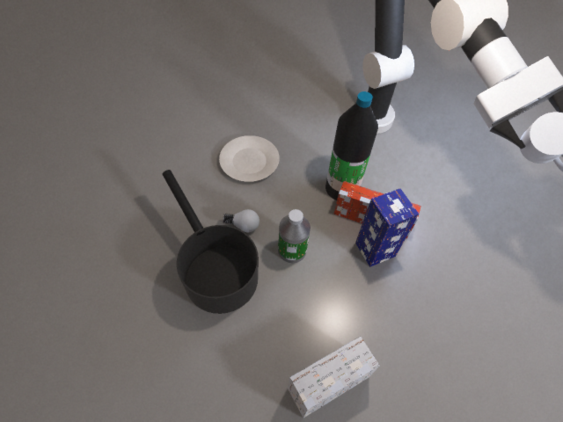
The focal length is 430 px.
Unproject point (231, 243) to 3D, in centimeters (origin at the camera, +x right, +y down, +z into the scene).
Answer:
(-11.5, 7.4, 99.0)

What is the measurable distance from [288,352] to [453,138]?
77.6 centimetres

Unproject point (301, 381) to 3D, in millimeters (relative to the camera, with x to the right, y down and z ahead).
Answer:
(35, 303, 762)

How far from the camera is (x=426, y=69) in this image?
139.4 cm

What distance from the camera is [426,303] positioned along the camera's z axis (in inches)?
37.46

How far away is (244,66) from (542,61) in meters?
0.889

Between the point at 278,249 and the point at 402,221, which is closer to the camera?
the point at 402,221

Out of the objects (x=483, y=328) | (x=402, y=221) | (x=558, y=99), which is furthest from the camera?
(x=483, y=328)

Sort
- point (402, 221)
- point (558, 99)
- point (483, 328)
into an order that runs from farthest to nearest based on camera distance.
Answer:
1. point (483, 328)
2. point (402, 221)
3. point (558, 99)

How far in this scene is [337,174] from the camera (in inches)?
40.12

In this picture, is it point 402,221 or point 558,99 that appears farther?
point 402,221

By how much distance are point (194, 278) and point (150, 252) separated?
0.420ft

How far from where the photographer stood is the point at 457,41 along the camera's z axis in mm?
765

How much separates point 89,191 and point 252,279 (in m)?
0.521

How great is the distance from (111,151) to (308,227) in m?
0.610

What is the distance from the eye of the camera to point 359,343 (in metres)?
0.802

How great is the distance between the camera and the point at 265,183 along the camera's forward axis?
1.122m

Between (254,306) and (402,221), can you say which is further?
(254,306)

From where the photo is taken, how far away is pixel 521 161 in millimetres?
1190

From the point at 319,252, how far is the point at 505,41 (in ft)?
1.847

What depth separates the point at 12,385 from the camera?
2.735ft

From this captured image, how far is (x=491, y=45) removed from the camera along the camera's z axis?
0.741 metres

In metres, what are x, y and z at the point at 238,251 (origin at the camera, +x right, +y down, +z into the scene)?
(-0.100, 0.094, 1.005)
